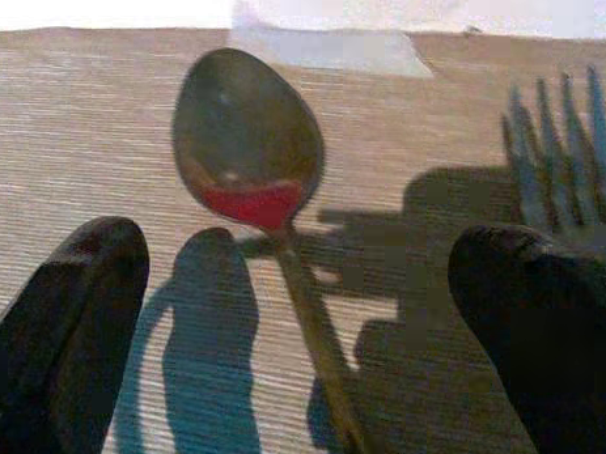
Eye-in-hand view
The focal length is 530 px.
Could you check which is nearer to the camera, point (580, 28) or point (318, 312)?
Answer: point (318, 312)
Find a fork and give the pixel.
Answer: (568, 152)
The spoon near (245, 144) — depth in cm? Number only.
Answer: 15
